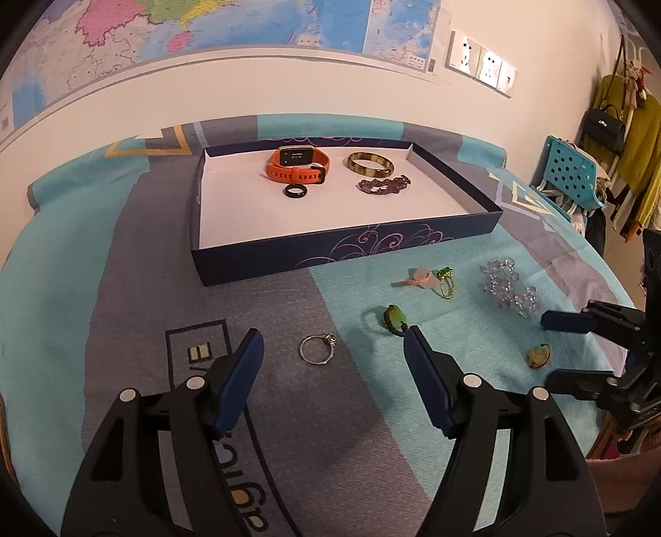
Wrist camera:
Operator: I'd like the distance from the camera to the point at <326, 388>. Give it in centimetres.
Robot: 12.1 centimetres.
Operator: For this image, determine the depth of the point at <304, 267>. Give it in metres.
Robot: 0.177 metres.
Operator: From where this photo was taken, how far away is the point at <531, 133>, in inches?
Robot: Depth: 20.7 inches.
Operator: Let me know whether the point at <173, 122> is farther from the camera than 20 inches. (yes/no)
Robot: No
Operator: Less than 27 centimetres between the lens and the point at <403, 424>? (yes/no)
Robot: Yes
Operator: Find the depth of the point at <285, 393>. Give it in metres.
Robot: The camera is 0.116 metres from the point at <285, 393>.
